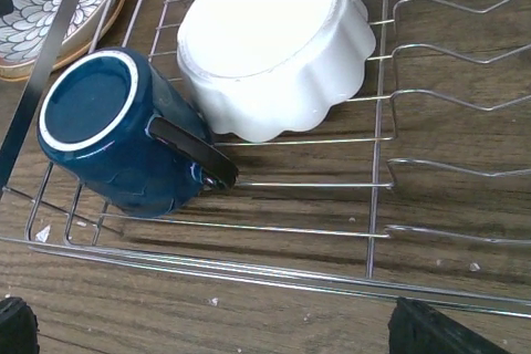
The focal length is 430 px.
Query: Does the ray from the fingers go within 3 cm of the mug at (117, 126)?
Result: no
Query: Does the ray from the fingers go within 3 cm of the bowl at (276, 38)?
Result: no
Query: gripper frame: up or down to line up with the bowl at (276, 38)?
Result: up
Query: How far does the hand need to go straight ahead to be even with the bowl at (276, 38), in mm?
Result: 206 mm
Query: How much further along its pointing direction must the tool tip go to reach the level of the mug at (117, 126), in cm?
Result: 14.9 cm
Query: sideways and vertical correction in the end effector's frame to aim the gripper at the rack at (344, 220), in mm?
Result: right by 85 mm and down by 74 mm
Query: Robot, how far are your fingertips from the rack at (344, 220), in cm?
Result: 20.0 cm
